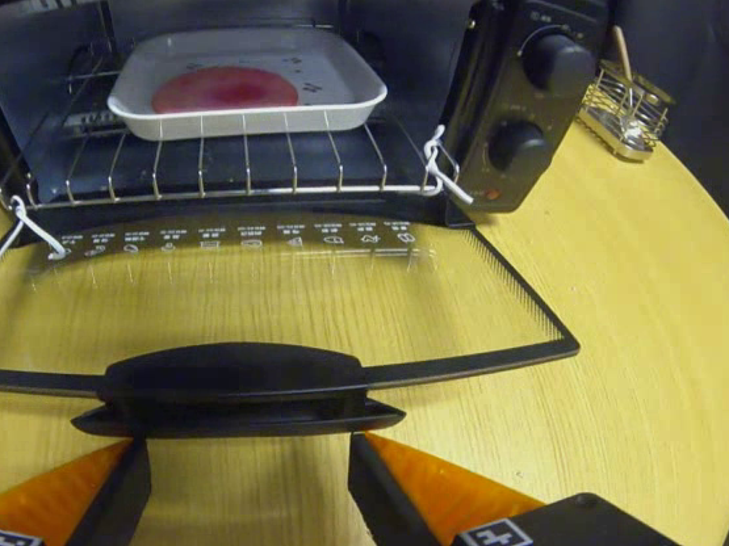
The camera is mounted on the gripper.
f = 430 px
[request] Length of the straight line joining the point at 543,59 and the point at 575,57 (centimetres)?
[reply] approximately 2.2 centimeters
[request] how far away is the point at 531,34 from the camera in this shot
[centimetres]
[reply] approximately 17.3 centimeters
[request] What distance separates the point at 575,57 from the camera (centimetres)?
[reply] approximately 17.7 centimeters
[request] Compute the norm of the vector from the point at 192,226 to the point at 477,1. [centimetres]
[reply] approximately 22.6 centimeters
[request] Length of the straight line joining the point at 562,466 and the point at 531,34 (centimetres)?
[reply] approximately 24.9 centimeters
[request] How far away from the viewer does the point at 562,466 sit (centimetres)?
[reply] approximately 19.3 centimeters
